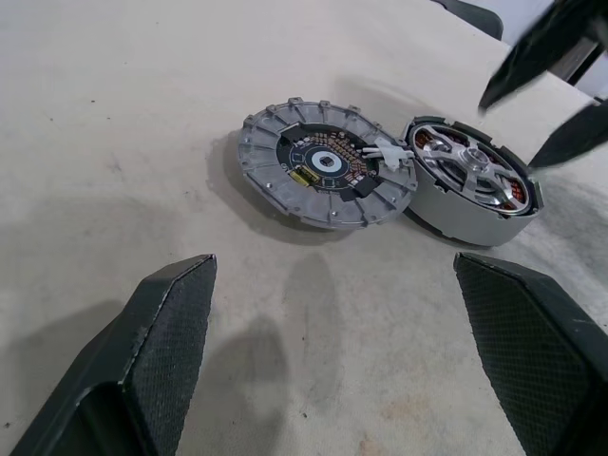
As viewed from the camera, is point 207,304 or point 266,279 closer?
point 207,304

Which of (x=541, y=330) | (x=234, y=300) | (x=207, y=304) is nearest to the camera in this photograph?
(x=541, y=330)

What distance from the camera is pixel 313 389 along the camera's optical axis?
129 millimetres

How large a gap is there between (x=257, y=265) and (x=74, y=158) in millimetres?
97

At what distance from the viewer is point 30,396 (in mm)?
103

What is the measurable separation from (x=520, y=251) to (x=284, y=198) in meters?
0.16

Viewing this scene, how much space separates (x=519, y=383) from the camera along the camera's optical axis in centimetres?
7.4

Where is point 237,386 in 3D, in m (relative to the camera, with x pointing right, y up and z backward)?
(-0.022, -0.050, -0.122)

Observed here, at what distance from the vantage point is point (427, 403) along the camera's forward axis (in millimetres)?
138

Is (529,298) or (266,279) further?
(266,279)

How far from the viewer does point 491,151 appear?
0.24 metres

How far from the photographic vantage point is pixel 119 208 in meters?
0.15

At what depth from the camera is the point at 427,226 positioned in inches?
8.37

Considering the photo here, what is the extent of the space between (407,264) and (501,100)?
0.373 feet

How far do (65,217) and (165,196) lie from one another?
0.129 feet

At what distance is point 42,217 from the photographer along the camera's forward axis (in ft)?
0.47

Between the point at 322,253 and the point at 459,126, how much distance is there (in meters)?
0.14

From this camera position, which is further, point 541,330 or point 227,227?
point 227,227

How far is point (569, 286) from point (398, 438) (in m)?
0.16

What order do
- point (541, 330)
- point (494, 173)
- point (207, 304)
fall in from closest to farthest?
point (541, 330)
point (207, 304)
point (494, 173)

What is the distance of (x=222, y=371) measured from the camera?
12.3cm

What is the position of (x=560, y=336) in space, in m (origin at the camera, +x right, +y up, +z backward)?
(0.042, -0.017, -0.062)

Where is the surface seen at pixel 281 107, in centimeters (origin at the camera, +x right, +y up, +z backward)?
(-1.3, 6.6, -20.0)
